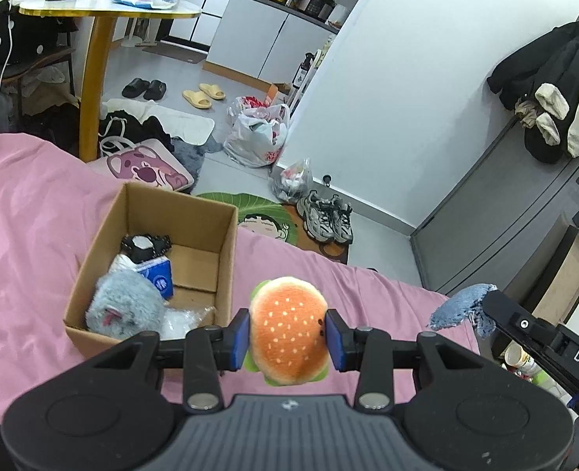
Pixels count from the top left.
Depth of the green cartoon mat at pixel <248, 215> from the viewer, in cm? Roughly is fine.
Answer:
117 centimeters
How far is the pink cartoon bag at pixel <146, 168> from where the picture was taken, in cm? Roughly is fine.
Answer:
95 centimeters
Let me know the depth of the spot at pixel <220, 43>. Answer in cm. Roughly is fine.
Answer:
193 centimeters
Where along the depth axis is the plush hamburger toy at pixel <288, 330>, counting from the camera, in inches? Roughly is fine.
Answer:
5 inches
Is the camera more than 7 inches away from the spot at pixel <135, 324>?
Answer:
Yes
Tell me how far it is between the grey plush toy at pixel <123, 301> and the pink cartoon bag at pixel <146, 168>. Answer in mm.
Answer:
868 millimeters
